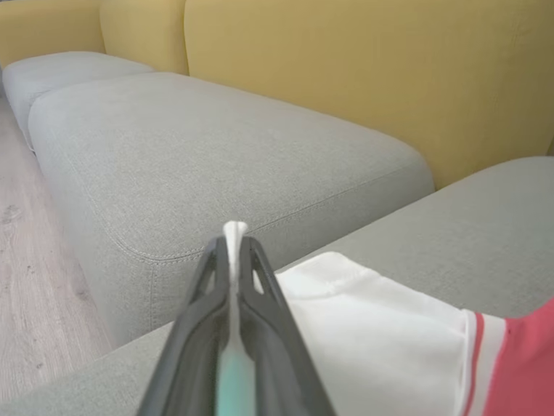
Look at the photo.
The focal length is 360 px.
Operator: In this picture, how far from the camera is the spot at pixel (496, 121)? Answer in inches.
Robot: Maybe 24.7 in.
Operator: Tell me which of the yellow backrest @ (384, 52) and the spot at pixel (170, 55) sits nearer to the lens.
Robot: The yellow backrest @ (384, 52) is the nearer one.
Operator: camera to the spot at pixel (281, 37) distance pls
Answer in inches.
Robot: I'd say 35.8 in.
